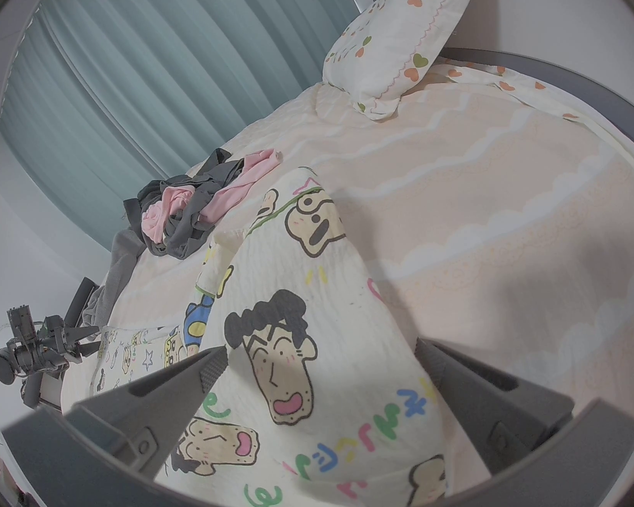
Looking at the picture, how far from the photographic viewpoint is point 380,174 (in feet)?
0.518

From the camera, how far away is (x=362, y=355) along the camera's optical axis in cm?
7.6

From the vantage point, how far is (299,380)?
80 millimetres

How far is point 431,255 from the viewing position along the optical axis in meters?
0.098

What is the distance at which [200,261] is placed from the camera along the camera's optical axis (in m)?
0.221

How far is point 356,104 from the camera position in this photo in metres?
0.281

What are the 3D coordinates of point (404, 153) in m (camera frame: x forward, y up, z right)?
(0.161, 0.091, 0.080)

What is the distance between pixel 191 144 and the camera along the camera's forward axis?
1120 millimetres

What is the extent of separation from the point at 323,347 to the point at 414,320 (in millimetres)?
44

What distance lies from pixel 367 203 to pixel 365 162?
6.3 cm

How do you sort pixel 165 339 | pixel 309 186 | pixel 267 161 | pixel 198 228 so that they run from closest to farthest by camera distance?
pixel 309 186
pixel 165 339
pixel 198 228
pixel 267 161

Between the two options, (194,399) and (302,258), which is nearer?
(194,399)

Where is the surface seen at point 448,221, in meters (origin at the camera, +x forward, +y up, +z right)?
(0.103, 0.018, 0.077)

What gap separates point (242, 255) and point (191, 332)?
77mm

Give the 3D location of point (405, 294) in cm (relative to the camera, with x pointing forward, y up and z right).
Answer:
(9.3, -2.0, 4.4)

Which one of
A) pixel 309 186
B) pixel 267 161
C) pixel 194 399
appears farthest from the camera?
pixel 267 161

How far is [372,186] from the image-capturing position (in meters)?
0.153

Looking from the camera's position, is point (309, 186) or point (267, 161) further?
point (267, 161)

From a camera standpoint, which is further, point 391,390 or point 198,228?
point 198,228

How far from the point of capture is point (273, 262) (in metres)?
0.105

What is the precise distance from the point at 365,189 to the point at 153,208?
1.178ft

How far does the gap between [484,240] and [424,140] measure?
0.410 ft

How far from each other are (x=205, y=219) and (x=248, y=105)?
114.6 cm
